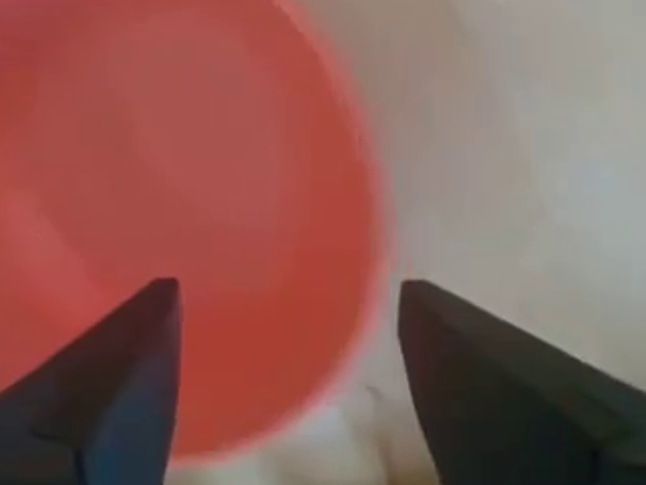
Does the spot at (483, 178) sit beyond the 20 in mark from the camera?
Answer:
no
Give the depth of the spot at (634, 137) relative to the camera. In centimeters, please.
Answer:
20.2
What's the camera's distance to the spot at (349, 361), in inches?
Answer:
6.7
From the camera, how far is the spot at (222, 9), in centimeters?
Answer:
18.8
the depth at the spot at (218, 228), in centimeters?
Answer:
22.4
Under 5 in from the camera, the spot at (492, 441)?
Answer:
yes
